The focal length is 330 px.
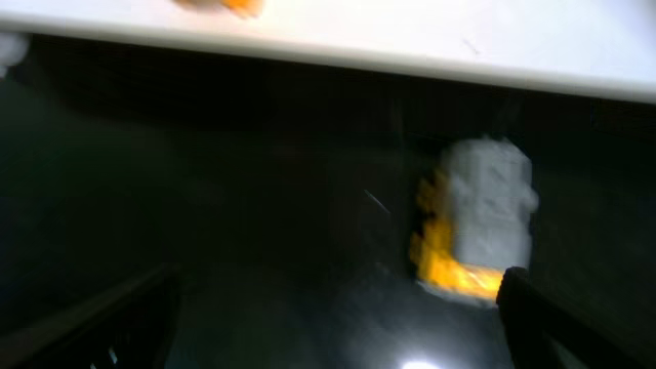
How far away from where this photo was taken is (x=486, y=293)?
0.724 feet

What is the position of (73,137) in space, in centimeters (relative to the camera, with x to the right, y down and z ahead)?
(-22.9, -4.4, 30.4)

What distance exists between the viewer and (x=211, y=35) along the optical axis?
21.8cm

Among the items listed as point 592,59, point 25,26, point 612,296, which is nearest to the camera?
point 592,59

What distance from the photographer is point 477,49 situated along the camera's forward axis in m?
0.204

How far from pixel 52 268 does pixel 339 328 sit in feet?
0.789

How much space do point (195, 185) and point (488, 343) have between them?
26.6 cm

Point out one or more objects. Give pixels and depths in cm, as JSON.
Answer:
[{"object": "truck", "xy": [475, 220], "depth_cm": 20.5}]

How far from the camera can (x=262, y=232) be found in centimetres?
27.5

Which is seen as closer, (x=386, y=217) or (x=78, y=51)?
(x=386, y=217)

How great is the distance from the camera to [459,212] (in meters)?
0.213

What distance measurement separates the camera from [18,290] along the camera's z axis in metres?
0.268

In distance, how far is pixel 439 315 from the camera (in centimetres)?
25.3

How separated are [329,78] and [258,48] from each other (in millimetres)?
107

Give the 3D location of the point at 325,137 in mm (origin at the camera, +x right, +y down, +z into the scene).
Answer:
(4, -42, 296)

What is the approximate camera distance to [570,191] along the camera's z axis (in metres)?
0.276

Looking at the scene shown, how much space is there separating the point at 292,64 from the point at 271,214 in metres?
0.146

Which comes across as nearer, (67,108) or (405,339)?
(405,339)
